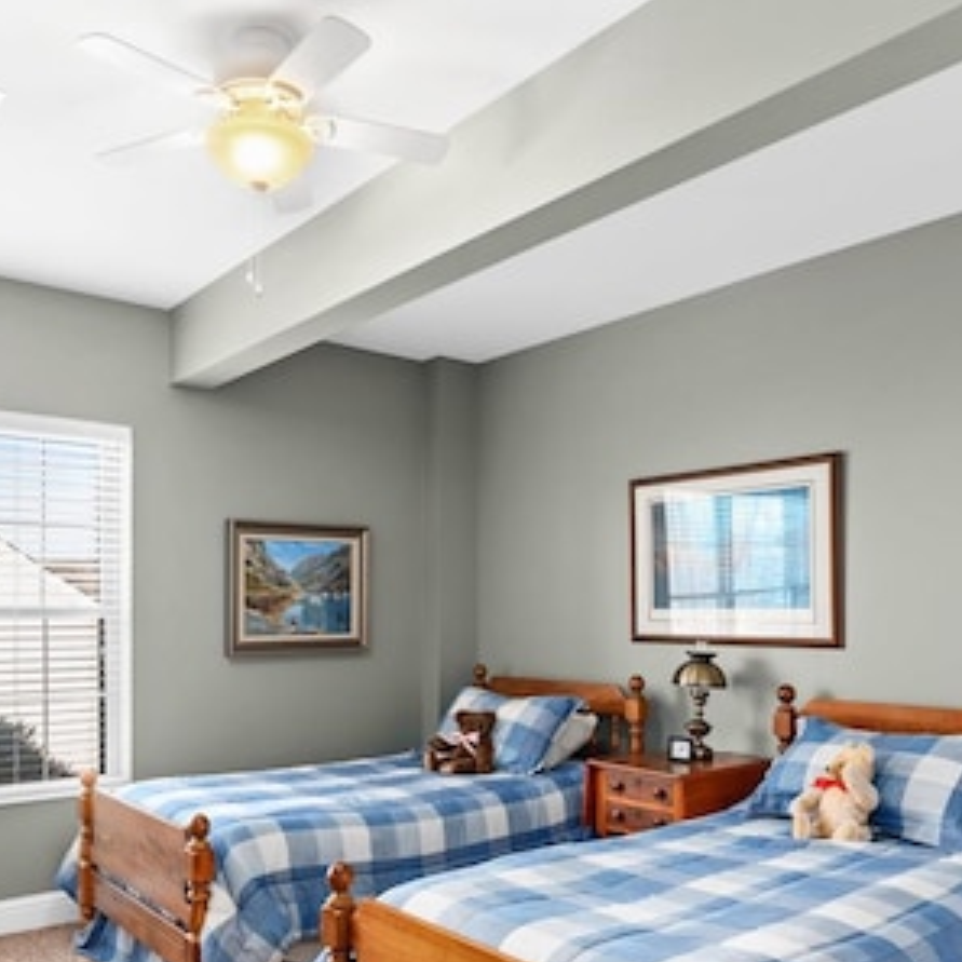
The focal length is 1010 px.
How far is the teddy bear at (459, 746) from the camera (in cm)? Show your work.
Edge pixels: (426, 748), (493, 747)
Actual span ≈ 28.9 cm
Apparent span = √((493 - 426)² + (748 - 747)²) = 67 px
Depth = focal length × actual span / apparent span = 1010 × 28.9 / 67 = 435.7 cm
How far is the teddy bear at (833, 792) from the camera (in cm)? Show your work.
Edge pixels: (848, 743), (848, 842)
Actual span ≈ 31.0 cm
Apparent span = 842 - 743 = 99 px
Depth = focal length × actual span / apparent span = 1010 × 31.0 / 99 = 316.3 cm
